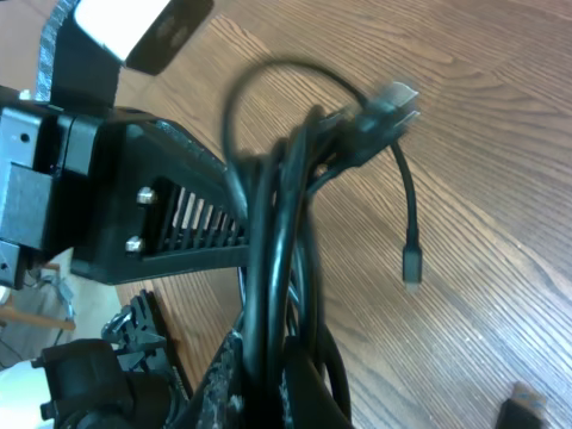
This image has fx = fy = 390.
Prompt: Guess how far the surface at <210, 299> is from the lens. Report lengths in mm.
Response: About 492 mm

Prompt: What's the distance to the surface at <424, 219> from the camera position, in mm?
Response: About 398 mm

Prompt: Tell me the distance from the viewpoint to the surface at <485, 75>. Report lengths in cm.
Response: About 42.6 cm

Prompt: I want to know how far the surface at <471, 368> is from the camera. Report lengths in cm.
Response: About 33.2 cm

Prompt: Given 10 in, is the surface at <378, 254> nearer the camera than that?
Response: No

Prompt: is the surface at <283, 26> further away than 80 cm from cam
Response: No

